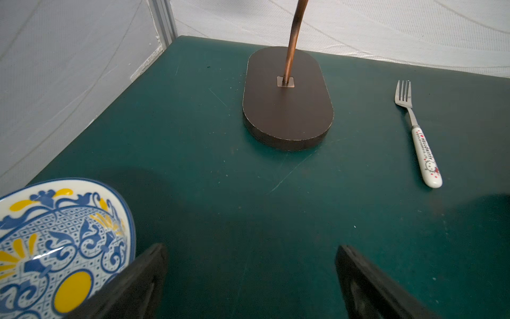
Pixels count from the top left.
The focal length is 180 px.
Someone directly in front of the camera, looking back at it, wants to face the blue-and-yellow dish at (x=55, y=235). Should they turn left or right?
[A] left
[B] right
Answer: [B]
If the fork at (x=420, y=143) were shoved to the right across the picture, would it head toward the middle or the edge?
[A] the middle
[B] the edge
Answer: [B]
